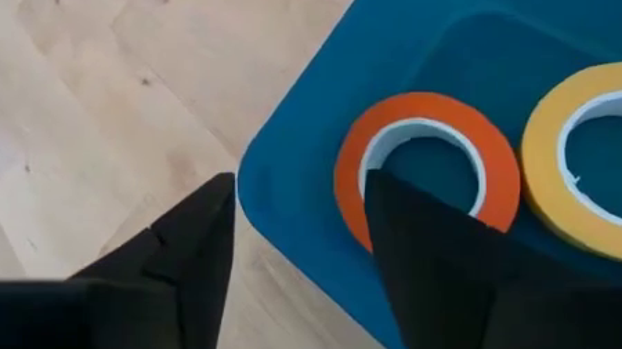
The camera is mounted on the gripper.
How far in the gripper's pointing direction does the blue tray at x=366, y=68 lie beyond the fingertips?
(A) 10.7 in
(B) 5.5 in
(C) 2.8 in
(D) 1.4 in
C
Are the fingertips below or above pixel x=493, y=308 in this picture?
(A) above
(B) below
A
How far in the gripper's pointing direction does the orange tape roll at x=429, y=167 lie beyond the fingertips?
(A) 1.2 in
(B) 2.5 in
B
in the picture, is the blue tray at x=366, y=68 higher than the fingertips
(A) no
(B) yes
B
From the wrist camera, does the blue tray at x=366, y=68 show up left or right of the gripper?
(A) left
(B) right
B
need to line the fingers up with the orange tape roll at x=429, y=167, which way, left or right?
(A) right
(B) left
A
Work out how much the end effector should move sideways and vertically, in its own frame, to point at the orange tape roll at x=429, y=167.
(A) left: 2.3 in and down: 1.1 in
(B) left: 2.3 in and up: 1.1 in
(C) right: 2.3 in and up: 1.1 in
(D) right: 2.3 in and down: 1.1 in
D
